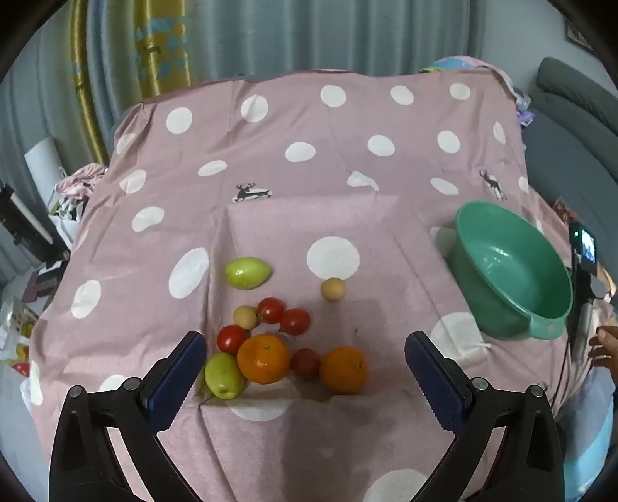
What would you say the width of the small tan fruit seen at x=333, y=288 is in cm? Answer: 2.7cm
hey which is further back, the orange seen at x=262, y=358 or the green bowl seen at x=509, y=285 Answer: the green bowl
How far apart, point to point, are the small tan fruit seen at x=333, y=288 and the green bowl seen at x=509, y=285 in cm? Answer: 27.7cm
